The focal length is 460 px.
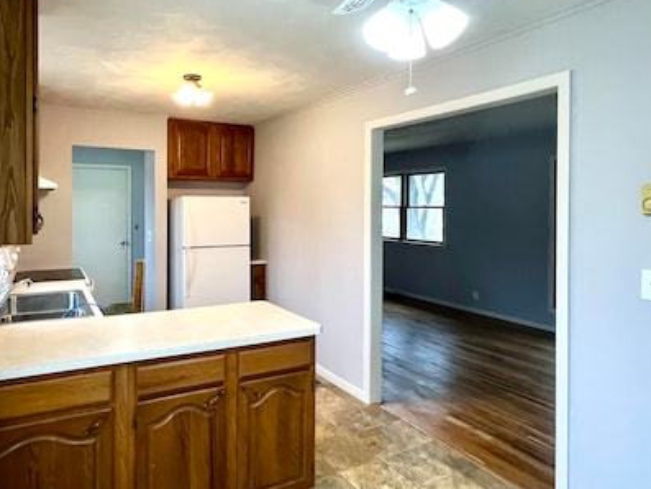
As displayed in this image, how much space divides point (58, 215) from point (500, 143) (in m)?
5.37

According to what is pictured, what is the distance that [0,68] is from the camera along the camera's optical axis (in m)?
1.38

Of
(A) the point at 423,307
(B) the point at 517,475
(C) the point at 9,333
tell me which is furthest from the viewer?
(A) the point at 423,307

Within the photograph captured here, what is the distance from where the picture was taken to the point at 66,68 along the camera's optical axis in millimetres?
2628

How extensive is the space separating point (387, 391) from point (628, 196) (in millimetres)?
2274

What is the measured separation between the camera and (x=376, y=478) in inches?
101

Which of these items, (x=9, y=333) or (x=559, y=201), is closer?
(x=9, y=333)

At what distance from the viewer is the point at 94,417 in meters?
1.63

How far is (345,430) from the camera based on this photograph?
304 centimetres

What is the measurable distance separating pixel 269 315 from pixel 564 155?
5.14 ft

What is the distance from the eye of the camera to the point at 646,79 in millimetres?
1984

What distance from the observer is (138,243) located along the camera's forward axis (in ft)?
19.1

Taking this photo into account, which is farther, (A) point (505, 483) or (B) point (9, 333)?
(A) point (505, 483)

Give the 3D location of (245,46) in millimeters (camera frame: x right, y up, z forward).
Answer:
(-454, 1101, 2426)

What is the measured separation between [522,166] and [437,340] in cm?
249

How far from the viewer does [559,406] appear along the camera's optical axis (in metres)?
2.35

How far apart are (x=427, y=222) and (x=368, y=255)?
14.4ft

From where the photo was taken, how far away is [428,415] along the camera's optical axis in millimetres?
3349

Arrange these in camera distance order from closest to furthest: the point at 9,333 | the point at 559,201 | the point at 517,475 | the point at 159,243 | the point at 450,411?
the point at 9,333 → the point at 559,201 → the point at 517,475 → the point at 450,411 → the point at 159,243

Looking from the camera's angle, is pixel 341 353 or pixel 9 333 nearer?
pixel 9 333

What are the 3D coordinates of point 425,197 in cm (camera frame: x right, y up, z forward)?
(152, 77, 753)

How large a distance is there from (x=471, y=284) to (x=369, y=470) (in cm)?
458

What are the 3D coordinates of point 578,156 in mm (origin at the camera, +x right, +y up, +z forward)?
(1099, 402, 2212)
